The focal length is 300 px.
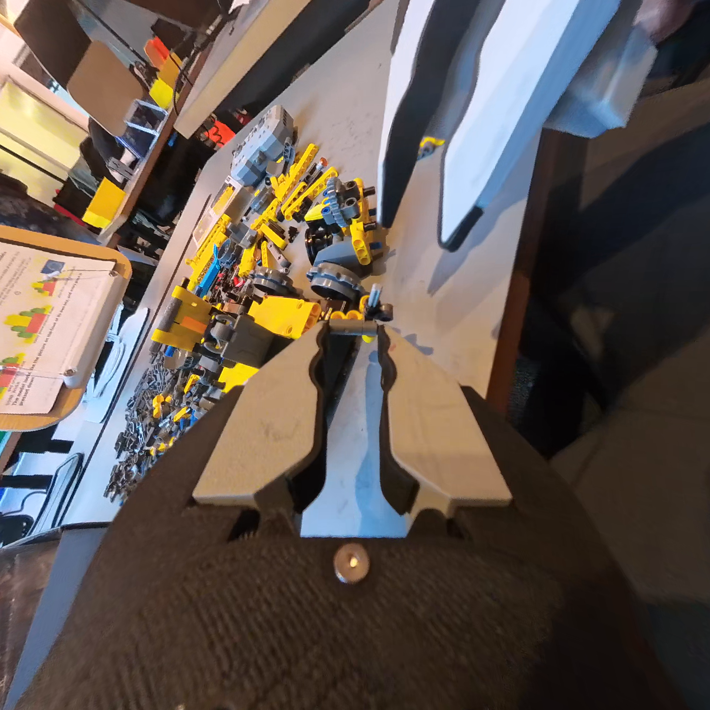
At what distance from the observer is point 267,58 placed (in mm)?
493

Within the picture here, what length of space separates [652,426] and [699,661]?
103 millimetres

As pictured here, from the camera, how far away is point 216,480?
0.218 feet

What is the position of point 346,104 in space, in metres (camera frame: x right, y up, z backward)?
(-0.010, 0.275, -0.328)

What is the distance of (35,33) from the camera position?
115.6 centimetres

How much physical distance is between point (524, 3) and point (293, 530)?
5.22 inches

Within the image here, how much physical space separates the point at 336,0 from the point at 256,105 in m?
0.27

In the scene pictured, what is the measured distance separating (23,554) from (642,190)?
1.972 feet

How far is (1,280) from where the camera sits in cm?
45.9

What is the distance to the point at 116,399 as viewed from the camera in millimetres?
511

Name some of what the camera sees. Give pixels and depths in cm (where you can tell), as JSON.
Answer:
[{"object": "small assembly", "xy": [345, 315]}, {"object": "grey table", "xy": [442, 307], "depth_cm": 16.3}]

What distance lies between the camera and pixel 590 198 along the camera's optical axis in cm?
22.3

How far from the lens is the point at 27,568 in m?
0.27

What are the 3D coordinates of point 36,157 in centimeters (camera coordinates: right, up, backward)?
(-476.8, 296.2, -446.3)

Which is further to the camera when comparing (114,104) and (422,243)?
(114,104)

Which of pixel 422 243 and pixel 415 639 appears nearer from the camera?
pixel 415 639

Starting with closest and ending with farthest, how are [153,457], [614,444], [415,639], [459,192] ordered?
[415,639]
[459,192]
[614,444]
[153,457]

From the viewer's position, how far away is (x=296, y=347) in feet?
0.37
